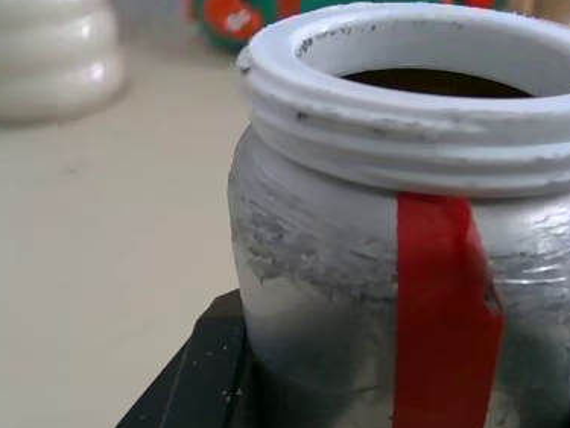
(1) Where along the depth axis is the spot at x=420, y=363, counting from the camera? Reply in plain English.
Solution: Approximately 0.056 metres.
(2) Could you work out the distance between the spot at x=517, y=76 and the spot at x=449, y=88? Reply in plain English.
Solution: It comes to 0.008 metres.
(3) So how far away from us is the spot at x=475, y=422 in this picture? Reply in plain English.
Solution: Close to 0.059 metres.
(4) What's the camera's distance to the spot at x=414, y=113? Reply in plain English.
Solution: The depth is 0.053 metres.
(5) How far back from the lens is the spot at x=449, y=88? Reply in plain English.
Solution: Estimated at 0.075 metres.
